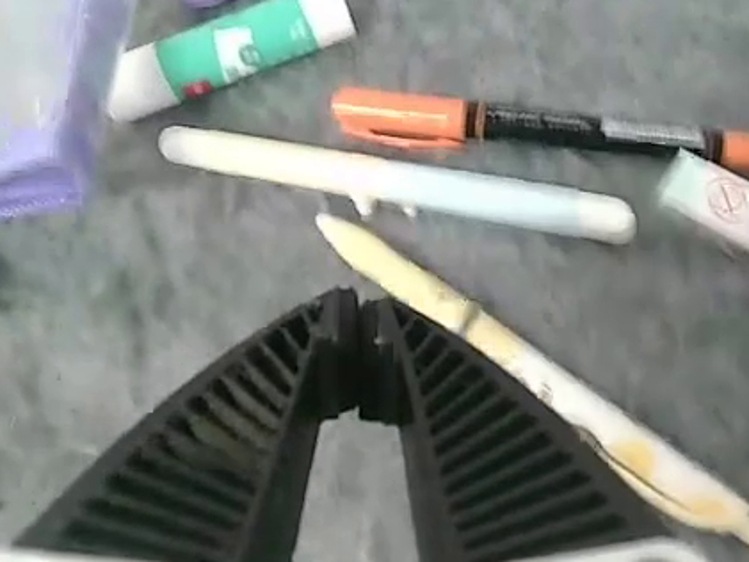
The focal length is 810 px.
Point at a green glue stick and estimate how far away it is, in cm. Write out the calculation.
Pixel: (233, 48)
Endpoints: (212, 20), (235, 80)
Size in the image = sqrt((235 - 212)**2 + (80 - 20)**2) = 64 px
True size ~ 1.9 cm
Depth = focal length * true size / size in the image = 810 * 1.9 / 64 = 24.0 cm
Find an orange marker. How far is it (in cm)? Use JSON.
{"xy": [570, 127], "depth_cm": 22.8}
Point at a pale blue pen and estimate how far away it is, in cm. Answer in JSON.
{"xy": [395, 187], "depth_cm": 22.9}
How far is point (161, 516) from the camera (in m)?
0.083
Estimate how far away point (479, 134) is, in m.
0.229
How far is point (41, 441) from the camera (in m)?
0.237
